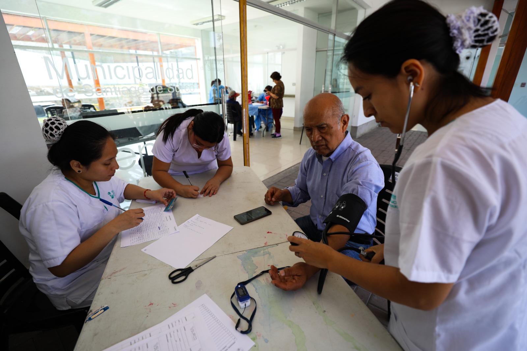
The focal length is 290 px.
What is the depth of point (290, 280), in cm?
76.5
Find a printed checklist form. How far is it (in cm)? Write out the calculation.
Location: (151, 227)
Edges: (121, 243), (173, 214)
Span in pixels = sqrt((173 - 121)^2 + (243 - 214)^2) = 60 px
Physical span: about 21.8 cm
Distance = focal length * physical span / span in pixels = 290 * 21.8 / 60 = 105.4 cm
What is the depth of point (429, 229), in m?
0.45
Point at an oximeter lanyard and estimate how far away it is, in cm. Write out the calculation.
Location: (253, 312)
Edges: (238, 331), (262, 270)
Span in pixels = sqrt((262 - 238)^2 + (331 - 270)^2) = 66 px
Physical span: about 15.1 cm
Distance = focal length * physical span / span in pixels = 290 * 15.1 / 66 = 66.3 cm
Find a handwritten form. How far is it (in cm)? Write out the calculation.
Location: (187, 242)
Edges: (154, 256), (230, 226)
Span in pixels = sqrt((230 - 154)^2 + (256 - 226)^2) = 82 px
Physical span: about 27.4 cm
Distance = focal length * physical span / span in pixels = 290 * 27.4 / 82 = 96.9 cm
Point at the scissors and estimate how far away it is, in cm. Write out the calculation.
Location: (185, 272)
Edges: (170, 279), (215, 256)
Span in pixels = sqrt((215 - 170)^2 + (279 - 256)^2) = 51 px
Physical span: about 14.4 cm
Distance = focal length * physical span / span in pixels = 290 * 14.4 / 51 = 81.9 cm
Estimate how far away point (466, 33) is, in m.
0.50
